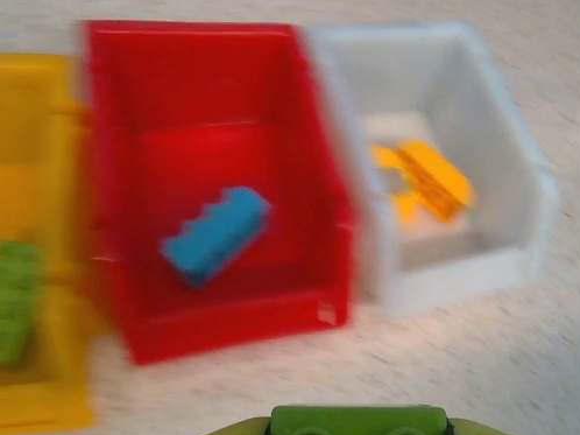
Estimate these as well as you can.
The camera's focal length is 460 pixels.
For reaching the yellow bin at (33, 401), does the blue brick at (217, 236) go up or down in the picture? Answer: down
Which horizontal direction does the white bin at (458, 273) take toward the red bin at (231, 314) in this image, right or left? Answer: left
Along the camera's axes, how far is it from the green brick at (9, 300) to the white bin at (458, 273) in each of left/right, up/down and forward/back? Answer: 241 mm right / 14 mm up / 46 mm forward
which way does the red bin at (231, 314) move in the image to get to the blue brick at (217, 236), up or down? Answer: up
